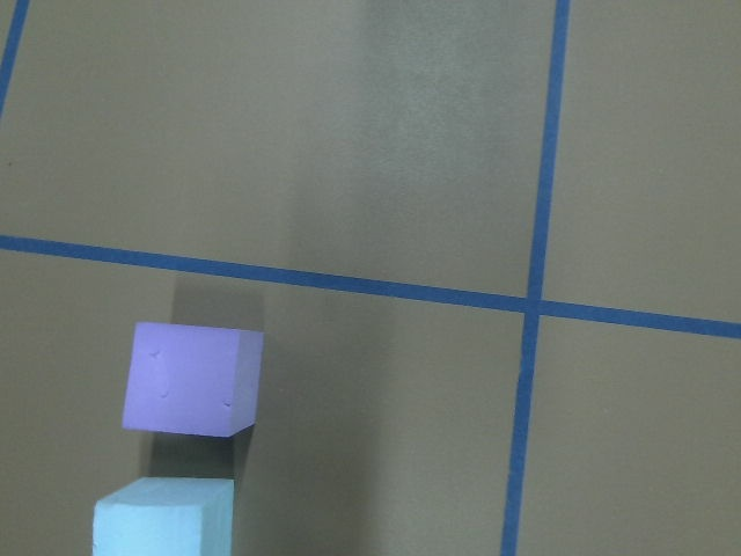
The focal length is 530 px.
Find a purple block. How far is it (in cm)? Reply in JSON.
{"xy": [193, 375], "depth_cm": 30.1}
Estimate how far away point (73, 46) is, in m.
0.40
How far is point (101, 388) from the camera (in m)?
0.36
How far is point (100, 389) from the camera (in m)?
0.36
